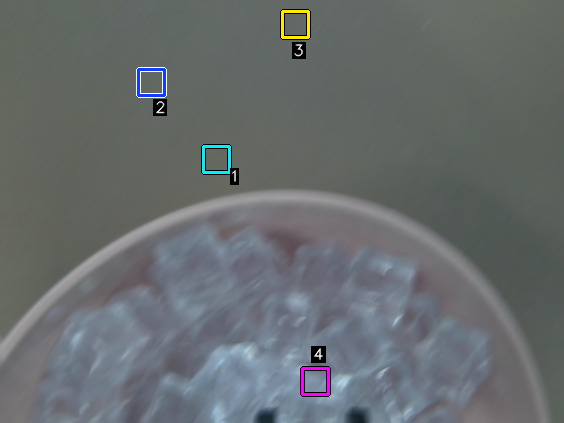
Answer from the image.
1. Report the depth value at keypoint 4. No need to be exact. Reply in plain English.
From the viewpoint of this photo, keypoint 4 is 171mm away.
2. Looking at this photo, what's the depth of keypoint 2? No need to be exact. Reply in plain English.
The camera is separated from keypoint 2 by 221mm.
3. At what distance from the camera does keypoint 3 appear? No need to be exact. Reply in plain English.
The distance between the lens and keypoint 3 is 245mm.
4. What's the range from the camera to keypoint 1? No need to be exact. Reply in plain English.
The estimated depth of keypoint 1 from the camera is 227mm.
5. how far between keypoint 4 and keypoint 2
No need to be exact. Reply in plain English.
The estimated distance from keypoint 2 to keypoint 4 is 171mm.
